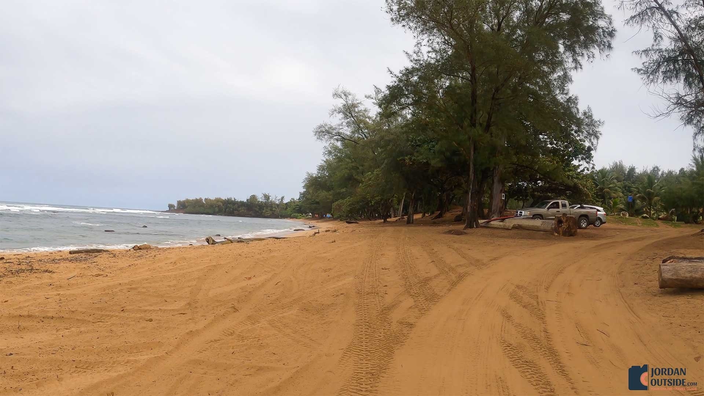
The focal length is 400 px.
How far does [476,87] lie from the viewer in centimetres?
1780

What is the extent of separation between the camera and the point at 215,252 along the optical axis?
12.3 metres

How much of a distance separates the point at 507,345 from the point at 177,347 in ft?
12.1

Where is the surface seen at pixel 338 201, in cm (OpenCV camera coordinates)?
(-158, 38, 4869)

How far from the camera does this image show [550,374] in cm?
375

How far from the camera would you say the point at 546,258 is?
384 inches

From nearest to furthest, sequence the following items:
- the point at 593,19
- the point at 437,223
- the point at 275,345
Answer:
the point at 275,345 → the point at 593,19 → the point at 437,223

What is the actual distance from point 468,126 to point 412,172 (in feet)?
25.6

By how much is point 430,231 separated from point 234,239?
369 inches

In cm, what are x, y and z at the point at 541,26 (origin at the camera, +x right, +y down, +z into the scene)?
(874, -793, 1855)

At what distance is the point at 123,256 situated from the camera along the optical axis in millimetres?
11961

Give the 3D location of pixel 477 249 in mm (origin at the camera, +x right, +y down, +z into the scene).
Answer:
(3644, 1484, 11656)

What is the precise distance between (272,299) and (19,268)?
6.46 meters

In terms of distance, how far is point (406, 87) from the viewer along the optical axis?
58.1 feet

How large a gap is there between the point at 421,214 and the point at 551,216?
2135 centimetres

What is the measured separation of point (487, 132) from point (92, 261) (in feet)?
51.3

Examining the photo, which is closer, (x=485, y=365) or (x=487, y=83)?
(x=485, y=365)

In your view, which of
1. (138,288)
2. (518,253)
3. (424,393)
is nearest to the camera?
(424,393)

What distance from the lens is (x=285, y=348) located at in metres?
4.52

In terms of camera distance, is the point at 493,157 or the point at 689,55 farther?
the point at 493,157

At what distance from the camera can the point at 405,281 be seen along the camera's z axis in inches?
293

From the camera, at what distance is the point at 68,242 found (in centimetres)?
1705
